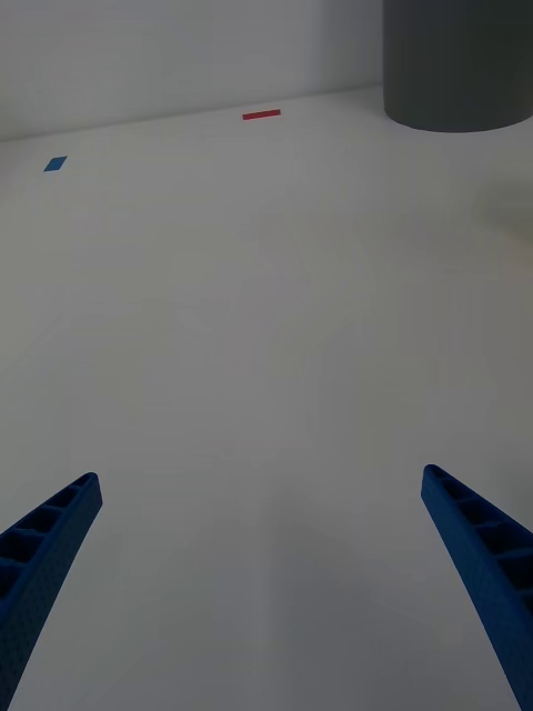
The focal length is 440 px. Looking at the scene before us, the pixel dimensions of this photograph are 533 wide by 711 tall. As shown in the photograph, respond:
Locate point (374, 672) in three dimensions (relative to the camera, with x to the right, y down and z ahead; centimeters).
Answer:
(3.7, 10.6, 14.6)

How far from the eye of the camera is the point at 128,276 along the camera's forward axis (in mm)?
324

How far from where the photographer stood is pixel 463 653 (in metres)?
0.147

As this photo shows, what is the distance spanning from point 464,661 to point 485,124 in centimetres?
44.5

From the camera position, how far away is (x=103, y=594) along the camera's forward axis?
17.3 centimetres

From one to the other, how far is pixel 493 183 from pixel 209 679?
0.381 metres

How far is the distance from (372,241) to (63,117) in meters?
0.462

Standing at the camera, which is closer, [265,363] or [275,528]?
[275,528]

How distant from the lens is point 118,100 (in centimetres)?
53.7

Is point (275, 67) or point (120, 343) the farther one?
point (275, 67)

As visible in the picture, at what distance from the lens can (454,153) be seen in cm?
39.3

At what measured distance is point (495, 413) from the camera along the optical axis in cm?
20.7

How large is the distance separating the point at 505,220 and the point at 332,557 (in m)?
0.271

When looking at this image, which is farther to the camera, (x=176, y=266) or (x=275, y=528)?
(x=176, y=266)

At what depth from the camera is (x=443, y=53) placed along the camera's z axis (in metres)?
0.381

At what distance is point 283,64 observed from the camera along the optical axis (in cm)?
51.7

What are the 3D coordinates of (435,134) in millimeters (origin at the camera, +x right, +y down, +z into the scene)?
(168, -219, 425)
